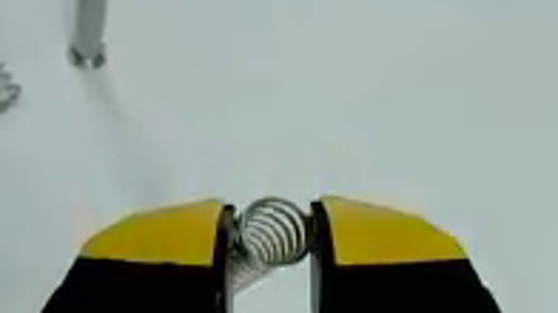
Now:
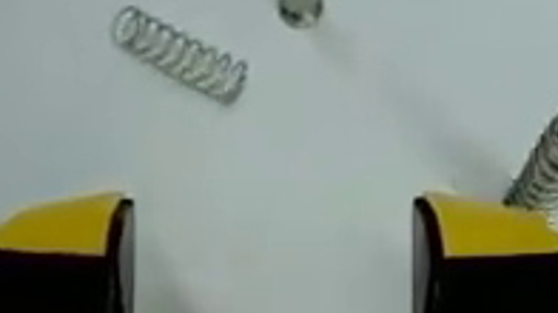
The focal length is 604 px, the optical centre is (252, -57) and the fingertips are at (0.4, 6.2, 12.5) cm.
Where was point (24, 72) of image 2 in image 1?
out of view
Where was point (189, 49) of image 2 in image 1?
out of view
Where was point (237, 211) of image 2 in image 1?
out of view
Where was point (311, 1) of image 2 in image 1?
[94, 52]
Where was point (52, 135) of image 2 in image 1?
out of view
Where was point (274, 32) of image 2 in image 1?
[57, 66]
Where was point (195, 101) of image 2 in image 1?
out of view
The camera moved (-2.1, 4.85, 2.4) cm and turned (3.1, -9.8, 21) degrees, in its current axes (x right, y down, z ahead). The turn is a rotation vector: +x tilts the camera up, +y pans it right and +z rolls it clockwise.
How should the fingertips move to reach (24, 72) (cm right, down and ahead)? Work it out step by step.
In image 1: out of view, so can't triangulate
Depth ≈ 21.2 cm
Right of the camera ≈ -8.6 cm
Down from the camera ≈ 4.9 cm
From the fingertips = (right, down, depth) - fingertips = (-8.6, 4.9, 21.2) - (0.4, 6.2, 12.5) = (-9.0, -1.3, 8.7) cm
Is that point where the fingertips would close? no
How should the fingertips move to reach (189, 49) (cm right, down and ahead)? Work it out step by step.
In image 1: out of view, so can't triangulate
Depth ≈ 20.9 cm
Right of the camera = (x - centre x) × depth / focal length = (189 - 252) × 20.9 / 604 = -2.2 cm
Down from the camera = (y - centre y) × depth / focal length = (49 - (-57)) × 20.9 / 604 = 3.7 cm
From the fingertips = (right, down, depth) - fingertips = (-2.2, 3.7, 20.9) - (0.4, 6.2, 12.5) = (-2.6, -2.5, 8.4) cm
Is that point where the fingertips would close? no
